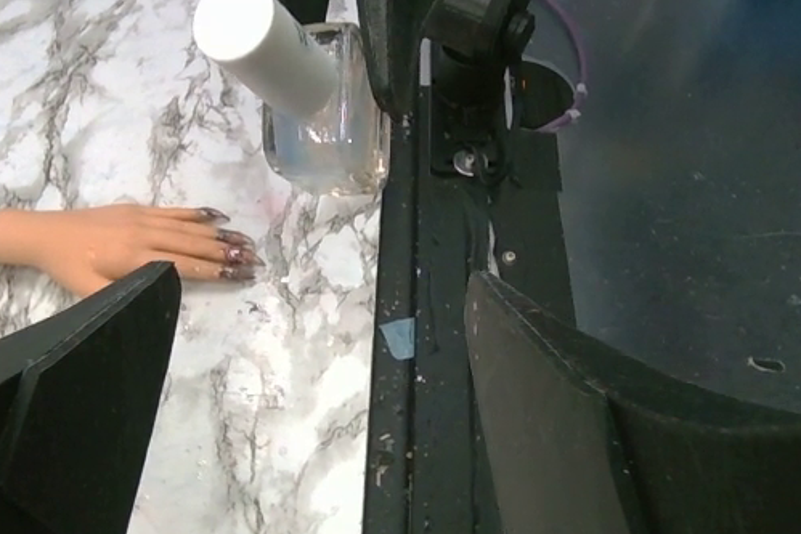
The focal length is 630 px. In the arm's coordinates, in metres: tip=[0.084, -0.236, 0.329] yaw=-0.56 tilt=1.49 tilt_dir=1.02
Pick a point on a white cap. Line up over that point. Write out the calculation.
White cap: pixel (244, 29)
Spot straight below the gripper: (353, 521)
Offset right in the image ~ -0.007 m
Offset up in the image ~ 0.013 m
Image right, in the arm's axes = (cos(yaw), sin(yaw)) = (cos(-0.56), sin(-0.56)) = (0.847, -0.531)
Image up, in the arm's axes = (-sin(yaw), cos(yaw)) = (0.531, 0.847)
Move = offset right * image right + offset up * image up = -0.007 * (0.847, -0.531) + 0.013 * (0.531, 0.847) = (0.001, 0.015) m
New position = tip + move = (0.084, -0.236) + (0.001, 0.015) = (0.085, -0.221) m
Length of the move = sqrt(0.001**2 + 0.015**2) = 0.015 m
Lined up before the move (within 0.02 m)? 0.015 < 0.02, so yes
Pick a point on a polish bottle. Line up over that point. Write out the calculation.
Polish bottle: pixel (326, 129)
Spot straight below the gripper: (353, 521)
Offset right in the image ~ 0.004 m
Offset up in the image ~ 0.019 m
Image right, in the arm's axes = (cos(yaw), sin(yaw)) = (cos(-0.56), sin(-0.56)) = (0.847, -0.531)
Image up, in the arm's axes = (-sin(yaw), cos(yaw)) = (0.531, 0.847)
Move = offset right * image right + offset up * image up = 0.004 * (0.847, -0.531) + 0.019 * (0.531, 0.847) = (0.013, 0.014) m
New position = tip + move = (0.084, -0.236) + (0.013, 0.014) = (0.097, -0.222) m
Length of the move = sqrt(0.013**2 + 0.014**2) = 0.019 m
Lined up before the move (within 0.02 m)? 0.019 < 0.02, so yes
